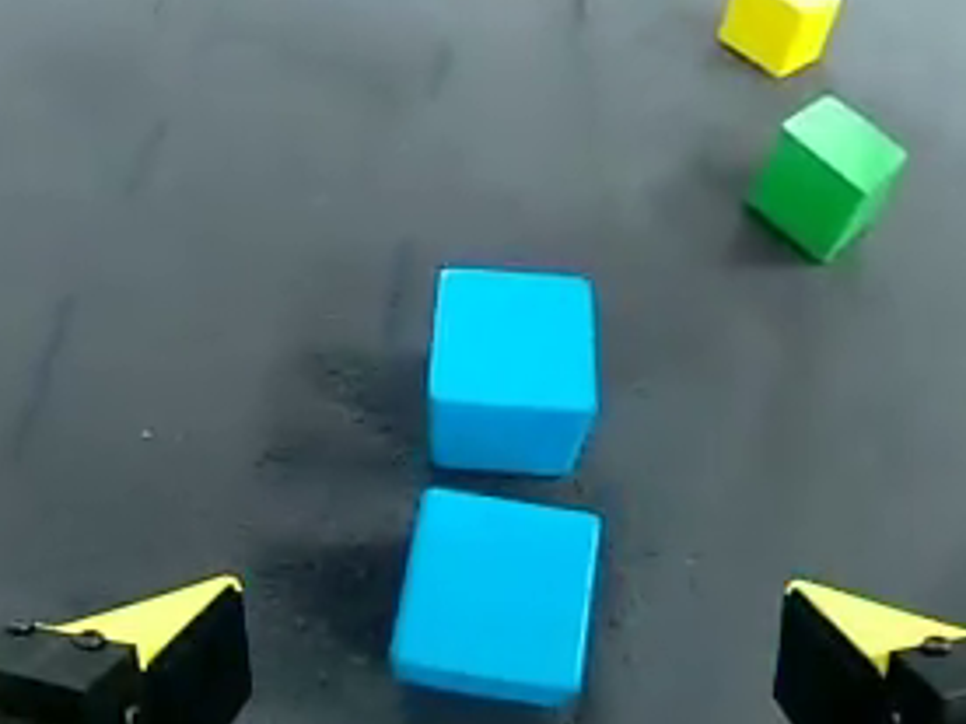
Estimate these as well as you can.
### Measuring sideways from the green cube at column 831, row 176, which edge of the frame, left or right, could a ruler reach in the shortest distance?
right

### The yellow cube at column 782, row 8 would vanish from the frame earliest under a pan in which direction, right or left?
left

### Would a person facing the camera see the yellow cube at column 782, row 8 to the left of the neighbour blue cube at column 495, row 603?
yes

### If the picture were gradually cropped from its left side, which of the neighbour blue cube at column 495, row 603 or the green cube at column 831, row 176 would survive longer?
the green cube

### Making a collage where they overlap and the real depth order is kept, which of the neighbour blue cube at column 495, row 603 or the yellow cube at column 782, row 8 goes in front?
the neighbour blue cube

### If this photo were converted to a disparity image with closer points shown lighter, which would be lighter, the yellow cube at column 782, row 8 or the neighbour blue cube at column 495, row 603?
the neighbour blue cube

